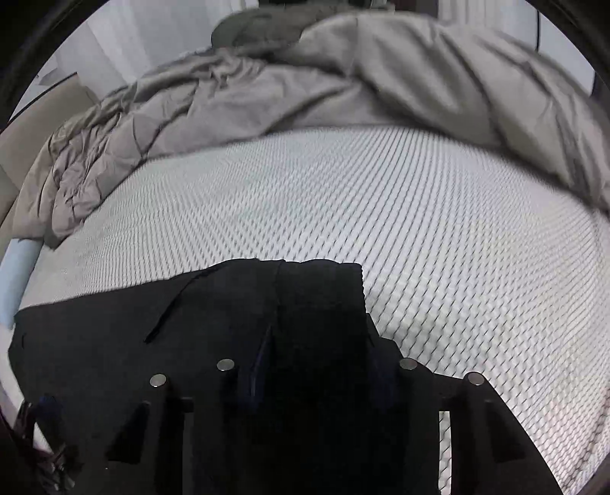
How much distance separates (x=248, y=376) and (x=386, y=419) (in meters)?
0.054

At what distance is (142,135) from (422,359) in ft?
2.245

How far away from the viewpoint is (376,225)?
8.05 inches

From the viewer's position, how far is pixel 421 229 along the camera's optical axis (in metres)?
0.196

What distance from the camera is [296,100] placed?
1.077 feet

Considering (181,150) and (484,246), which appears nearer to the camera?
(484,246)

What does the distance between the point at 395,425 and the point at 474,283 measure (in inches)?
5.72

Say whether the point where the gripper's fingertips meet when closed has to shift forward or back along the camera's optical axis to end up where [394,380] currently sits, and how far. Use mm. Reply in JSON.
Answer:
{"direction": "back", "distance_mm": 50}

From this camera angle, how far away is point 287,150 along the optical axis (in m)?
0.315

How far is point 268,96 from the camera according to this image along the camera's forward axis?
1.098ft

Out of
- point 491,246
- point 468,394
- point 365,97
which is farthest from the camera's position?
point 365,97

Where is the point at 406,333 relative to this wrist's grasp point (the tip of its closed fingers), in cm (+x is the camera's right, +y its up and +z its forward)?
(6.3, -1.1, 1.6)

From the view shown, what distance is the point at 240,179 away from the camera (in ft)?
0.945

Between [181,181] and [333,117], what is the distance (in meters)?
0.273

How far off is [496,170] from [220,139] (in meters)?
0.463

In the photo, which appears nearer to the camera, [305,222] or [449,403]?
[449,403]

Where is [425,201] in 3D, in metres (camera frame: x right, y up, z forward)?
(0.115, 0.062, 0.215)

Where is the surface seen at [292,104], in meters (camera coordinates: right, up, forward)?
(-0.032, 0.268, 0.333)

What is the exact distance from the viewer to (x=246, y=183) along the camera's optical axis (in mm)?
278

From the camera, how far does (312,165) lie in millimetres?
280

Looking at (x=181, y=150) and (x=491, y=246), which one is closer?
(x=491, y=246)

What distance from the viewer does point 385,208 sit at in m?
0.216

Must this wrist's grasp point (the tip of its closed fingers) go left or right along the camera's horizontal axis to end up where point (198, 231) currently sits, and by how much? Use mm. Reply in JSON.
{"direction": "left", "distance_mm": 126}

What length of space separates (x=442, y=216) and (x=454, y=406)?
0.182 m

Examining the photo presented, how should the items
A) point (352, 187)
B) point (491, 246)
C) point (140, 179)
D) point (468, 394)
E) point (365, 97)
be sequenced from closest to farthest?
point (468, 394)
point (491, 246)
point (352, 187)
point (365, 97)
point (140, 179)

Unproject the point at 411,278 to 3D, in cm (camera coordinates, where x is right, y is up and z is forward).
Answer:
(7.6, -1.2, 16.9)

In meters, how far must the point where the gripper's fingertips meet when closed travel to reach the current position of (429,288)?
0.096
